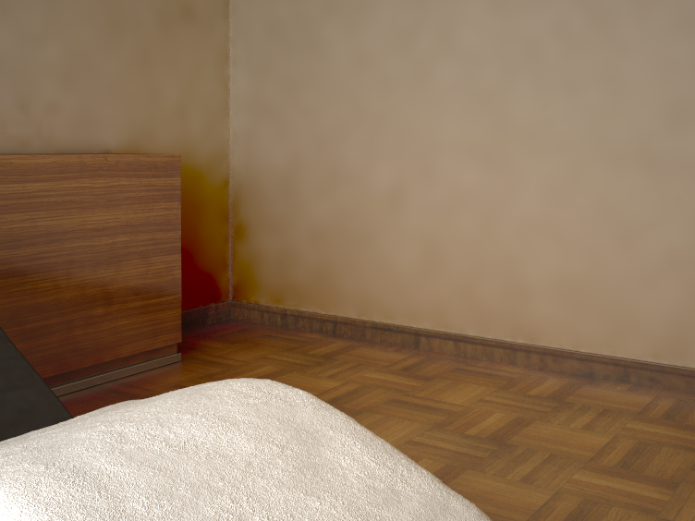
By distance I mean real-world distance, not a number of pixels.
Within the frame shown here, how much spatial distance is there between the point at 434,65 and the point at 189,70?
127cm

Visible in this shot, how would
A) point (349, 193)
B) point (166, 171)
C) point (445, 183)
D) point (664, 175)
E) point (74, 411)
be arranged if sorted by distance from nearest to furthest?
point (74, 411)
point (664, 175)
point (166, 171)
point (445, 183)
point (349, 193)

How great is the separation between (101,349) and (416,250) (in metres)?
1.44

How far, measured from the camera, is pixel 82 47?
11.5ft

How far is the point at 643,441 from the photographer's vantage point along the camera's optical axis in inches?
105

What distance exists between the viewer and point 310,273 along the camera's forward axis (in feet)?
13.6

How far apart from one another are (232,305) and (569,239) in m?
1.90

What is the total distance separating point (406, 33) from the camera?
366 centimetres

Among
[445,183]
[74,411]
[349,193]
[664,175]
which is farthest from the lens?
[349,193]

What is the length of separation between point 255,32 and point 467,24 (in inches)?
47.9

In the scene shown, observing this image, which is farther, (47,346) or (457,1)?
(457,1)

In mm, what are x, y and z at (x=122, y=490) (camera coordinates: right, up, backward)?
(-284, -288, -1063)

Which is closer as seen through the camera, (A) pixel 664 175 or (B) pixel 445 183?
(A) pixel 664 175

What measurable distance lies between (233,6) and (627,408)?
2757 millimetres

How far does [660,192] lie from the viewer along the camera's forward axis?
10.3 feet

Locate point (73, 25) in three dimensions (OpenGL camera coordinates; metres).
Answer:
(-1.19, 1.02, -3.45)

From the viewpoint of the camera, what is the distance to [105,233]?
3.17m

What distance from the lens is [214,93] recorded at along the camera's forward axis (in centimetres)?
421

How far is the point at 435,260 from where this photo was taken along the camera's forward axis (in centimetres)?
372

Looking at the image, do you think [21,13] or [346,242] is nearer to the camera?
[21,13]

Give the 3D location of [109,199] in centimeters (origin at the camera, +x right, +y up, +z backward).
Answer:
(-93, 24, -317)

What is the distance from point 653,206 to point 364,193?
1.33m

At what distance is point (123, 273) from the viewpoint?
3261mm
